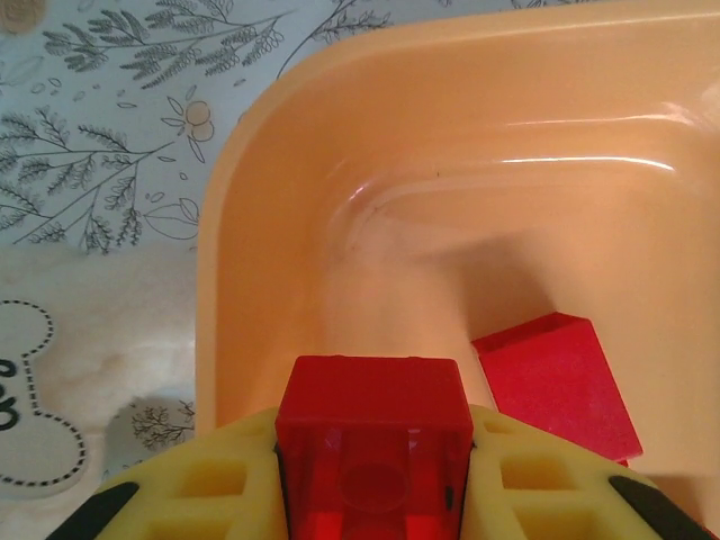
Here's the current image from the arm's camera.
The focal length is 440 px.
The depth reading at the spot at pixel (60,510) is eighteen centimetres.
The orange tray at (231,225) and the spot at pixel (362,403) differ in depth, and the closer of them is the spot at pixel (362,403).
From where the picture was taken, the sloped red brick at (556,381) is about twelve centimetres away.
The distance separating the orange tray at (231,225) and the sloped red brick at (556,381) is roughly nine centimetres.
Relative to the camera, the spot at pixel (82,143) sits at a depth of eighteen centimetres.
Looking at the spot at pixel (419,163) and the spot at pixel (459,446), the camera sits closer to the spot at pixel (459,446).
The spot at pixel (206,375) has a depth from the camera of ten centimetres.
